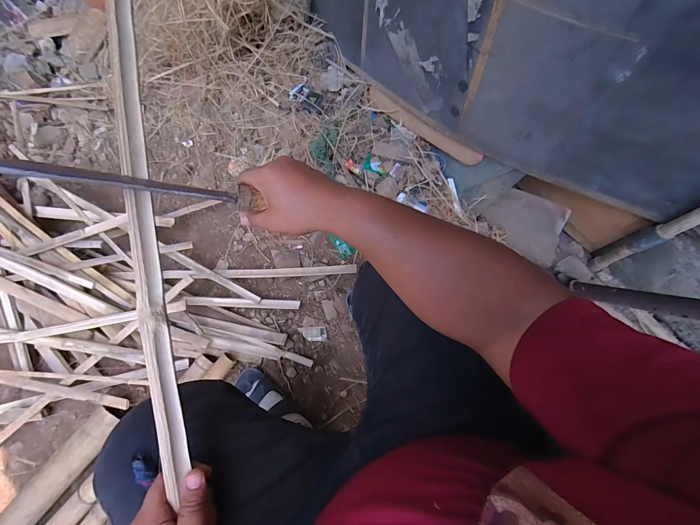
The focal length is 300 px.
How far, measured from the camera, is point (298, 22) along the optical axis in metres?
1.038

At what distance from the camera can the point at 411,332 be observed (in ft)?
1.186

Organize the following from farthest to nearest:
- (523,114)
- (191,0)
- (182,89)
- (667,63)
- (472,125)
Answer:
(182,89), (191,0), (472,125), (523,114), (667,63)

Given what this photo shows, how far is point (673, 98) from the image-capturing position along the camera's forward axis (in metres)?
0.450

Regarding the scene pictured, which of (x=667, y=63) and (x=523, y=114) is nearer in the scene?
(x=667, y=63)

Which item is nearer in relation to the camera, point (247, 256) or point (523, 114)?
point (523, 114)

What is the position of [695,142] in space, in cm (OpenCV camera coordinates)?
(55.0, -19.1, 48.3)

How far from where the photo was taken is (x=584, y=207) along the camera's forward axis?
0.746 m

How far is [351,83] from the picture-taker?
1.025m

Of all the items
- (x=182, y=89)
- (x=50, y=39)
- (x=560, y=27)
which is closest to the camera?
(x=560, y=27)

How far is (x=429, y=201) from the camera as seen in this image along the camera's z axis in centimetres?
87.6

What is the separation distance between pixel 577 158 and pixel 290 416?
806 millimetres

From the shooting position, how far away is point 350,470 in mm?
362

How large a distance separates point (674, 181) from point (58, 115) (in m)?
1.683

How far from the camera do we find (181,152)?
1.009 metres

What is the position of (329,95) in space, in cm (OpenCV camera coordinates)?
(-7.1, -57.7, 104.6)

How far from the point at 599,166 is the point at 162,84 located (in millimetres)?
1292

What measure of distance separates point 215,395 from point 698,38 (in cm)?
77.9

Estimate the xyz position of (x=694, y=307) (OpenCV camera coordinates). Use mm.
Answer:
(648, 84, 569)

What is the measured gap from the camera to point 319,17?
1054 millimetres

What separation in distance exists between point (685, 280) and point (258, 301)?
986mm

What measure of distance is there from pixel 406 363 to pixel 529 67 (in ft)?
1.918

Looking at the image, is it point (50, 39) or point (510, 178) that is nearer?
point (510, 178)
